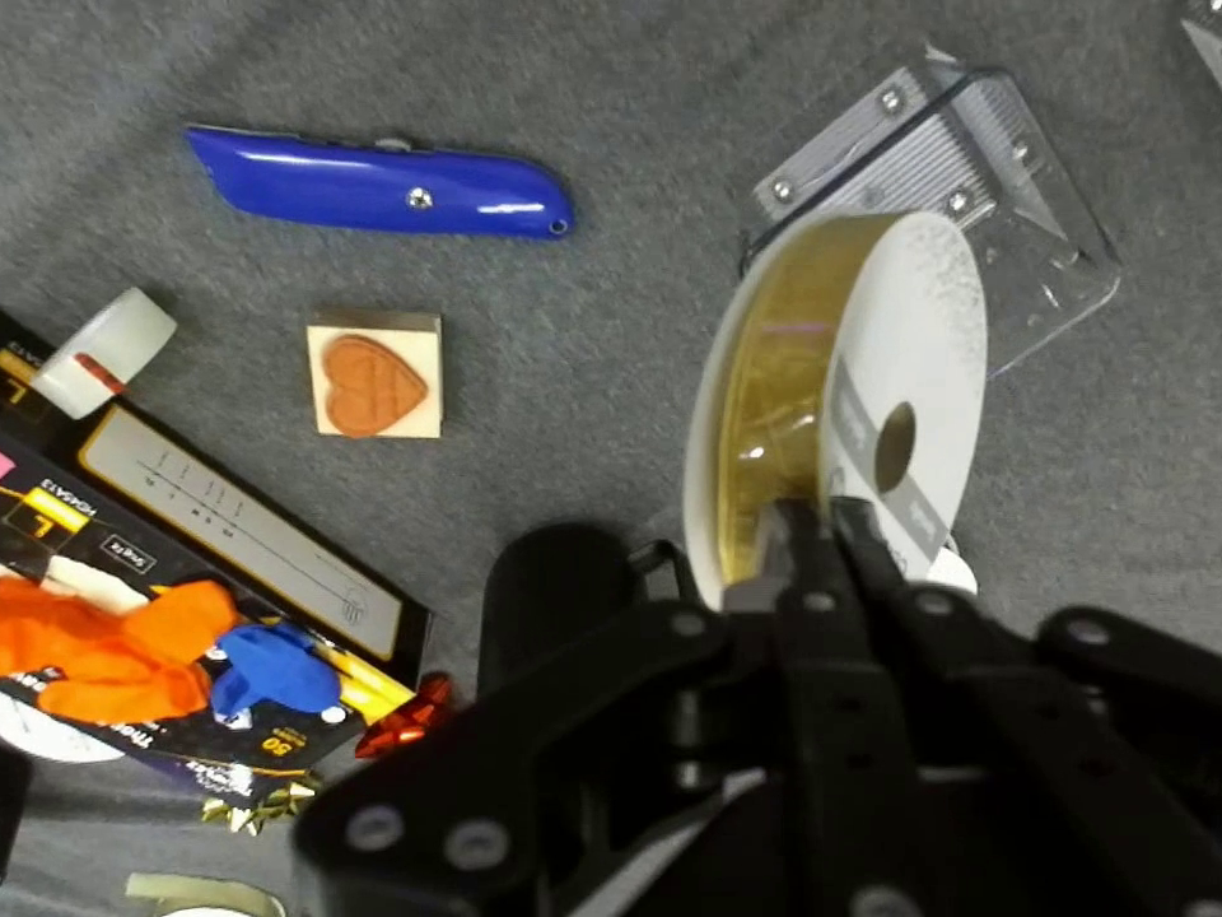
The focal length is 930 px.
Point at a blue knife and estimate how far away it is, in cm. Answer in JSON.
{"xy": [391, 189], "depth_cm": 35.7}
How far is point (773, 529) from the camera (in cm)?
16.2
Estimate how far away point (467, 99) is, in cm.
35.5
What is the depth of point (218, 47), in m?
0.336
